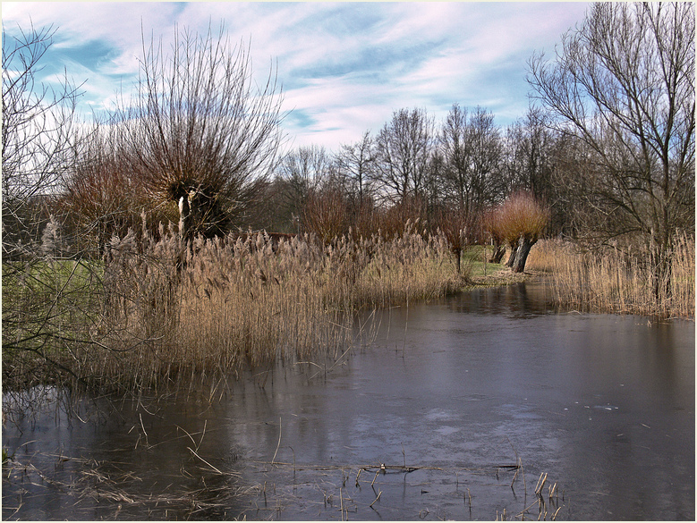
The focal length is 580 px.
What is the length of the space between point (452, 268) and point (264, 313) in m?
8.90

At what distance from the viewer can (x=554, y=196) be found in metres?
34.2

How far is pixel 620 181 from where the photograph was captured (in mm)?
10328

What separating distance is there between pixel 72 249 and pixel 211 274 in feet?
7.05

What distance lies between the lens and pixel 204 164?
8.31 m

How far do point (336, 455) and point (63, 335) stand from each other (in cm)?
267

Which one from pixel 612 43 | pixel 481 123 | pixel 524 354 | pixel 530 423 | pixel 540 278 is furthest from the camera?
pixel 481 123

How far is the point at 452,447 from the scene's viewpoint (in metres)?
3.88

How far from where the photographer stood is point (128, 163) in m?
9.58

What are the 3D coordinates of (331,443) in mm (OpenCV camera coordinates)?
(-118, 1272, 4023)

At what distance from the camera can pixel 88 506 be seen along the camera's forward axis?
3115 mm

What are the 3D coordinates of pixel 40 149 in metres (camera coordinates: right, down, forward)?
(-2.52, -0.91, 4.72)

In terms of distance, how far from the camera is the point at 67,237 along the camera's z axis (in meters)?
4.22

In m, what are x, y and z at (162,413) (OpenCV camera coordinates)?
(-1.54, 1.26, 4.79)

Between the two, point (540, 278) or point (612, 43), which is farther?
point (540, 278)

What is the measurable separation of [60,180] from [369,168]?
110 ft

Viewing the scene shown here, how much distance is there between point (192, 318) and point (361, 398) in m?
2.08

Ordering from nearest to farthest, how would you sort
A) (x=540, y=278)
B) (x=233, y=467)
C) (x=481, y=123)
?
(x=233, y=467), (x=540, y=278), (x=481, y=123)

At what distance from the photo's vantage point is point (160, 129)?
26.7 ft

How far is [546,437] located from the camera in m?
4.06

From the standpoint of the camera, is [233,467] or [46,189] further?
[46,189]

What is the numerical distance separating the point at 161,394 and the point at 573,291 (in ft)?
31.7
